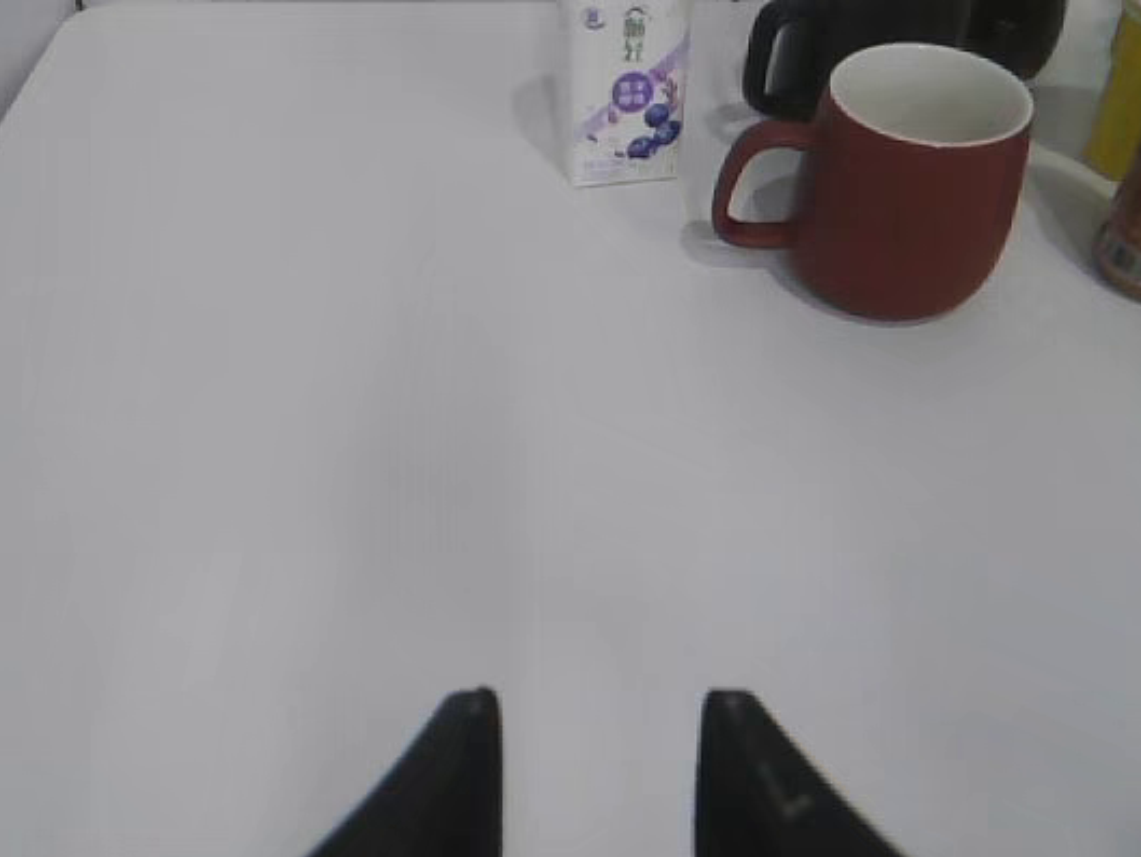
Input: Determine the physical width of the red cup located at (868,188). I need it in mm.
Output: 105 millimeters
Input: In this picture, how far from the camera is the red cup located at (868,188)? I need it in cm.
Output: 39.5 centimeters
